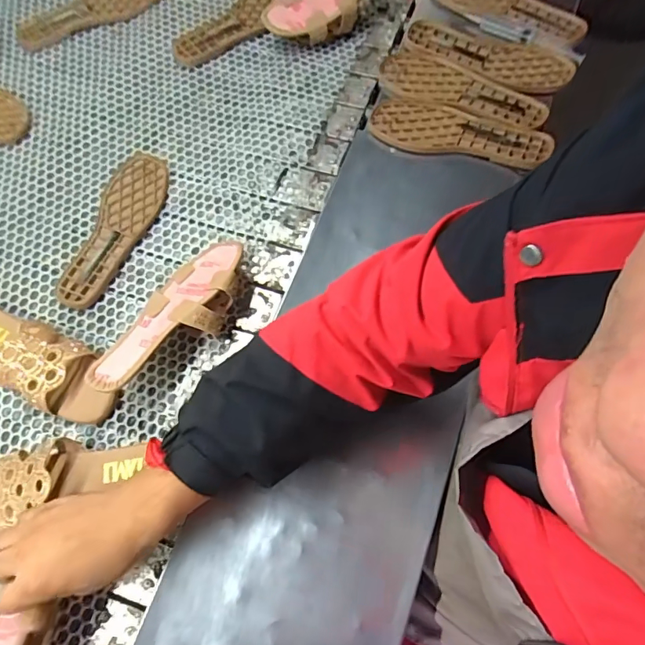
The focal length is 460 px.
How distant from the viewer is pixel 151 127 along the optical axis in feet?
2.399

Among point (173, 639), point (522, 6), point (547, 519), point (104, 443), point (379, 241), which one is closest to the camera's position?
point (547, 519)

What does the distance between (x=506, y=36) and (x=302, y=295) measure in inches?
19.01

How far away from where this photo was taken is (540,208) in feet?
0.922

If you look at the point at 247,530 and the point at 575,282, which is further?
the point at 247,530

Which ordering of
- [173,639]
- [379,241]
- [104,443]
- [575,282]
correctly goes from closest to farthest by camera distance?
[575,282] → [173,639] → [104,443] → [379,241]

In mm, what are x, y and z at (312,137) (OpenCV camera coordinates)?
(-14, -257, 700)

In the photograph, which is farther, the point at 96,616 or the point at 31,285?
the point at 31,285

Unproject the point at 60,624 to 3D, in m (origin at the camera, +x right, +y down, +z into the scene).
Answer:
(-0.268, 0.309, 0.434)

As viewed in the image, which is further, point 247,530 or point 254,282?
point 254,282

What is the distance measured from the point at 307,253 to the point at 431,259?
26.4 centimetres

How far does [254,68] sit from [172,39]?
153 mm

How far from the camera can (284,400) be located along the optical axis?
0.380 meters

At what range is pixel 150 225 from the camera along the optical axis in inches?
25.88

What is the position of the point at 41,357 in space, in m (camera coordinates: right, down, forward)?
(-0.312, 0.042, 0.513)

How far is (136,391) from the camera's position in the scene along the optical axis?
21.51 inches

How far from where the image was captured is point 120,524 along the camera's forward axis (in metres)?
0.382

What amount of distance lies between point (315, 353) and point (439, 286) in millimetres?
114

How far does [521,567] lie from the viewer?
0.855 ft

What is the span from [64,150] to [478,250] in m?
0.655

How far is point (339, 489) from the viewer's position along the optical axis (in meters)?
0.466

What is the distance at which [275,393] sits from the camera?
0.378m

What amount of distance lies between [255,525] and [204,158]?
0.516 meters
